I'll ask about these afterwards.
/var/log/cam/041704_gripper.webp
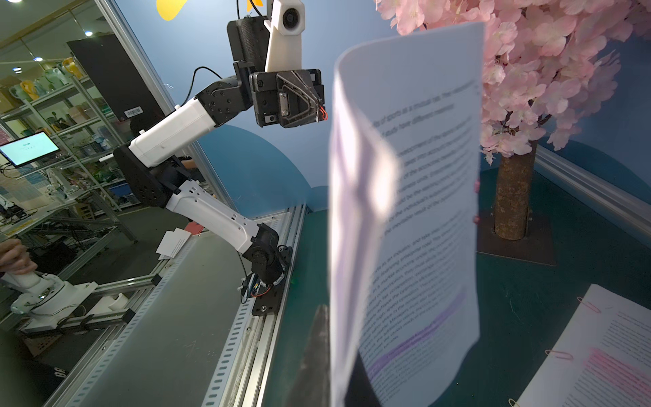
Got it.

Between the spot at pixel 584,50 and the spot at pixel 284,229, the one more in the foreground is the spot at pixel 584,50.
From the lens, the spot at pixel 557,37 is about 28.6 cm away.
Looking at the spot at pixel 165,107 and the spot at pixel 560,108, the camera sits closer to the spot at pixel 560,108.
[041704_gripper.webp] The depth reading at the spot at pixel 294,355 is 47.0 cm.
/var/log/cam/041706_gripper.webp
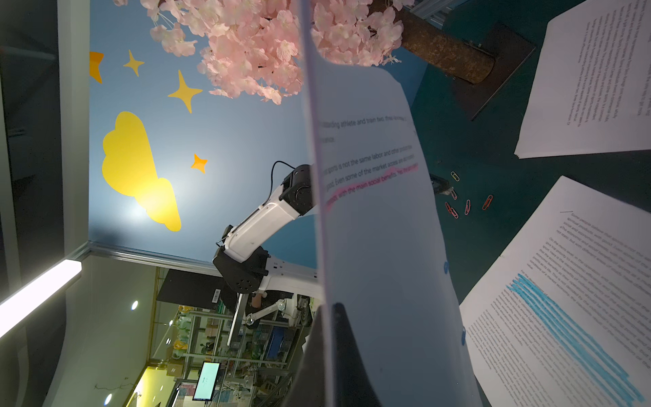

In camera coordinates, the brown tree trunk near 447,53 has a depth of 44.4 cm.
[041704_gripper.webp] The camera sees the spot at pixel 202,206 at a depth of 51.8 cm.
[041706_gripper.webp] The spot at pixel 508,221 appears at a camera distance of 36.8 cm.
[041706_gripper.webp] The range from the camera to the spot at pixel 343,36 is 38.2 cm.
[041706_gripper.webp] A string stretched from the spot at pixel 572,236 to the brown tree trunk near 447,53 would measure 35.0 cm.
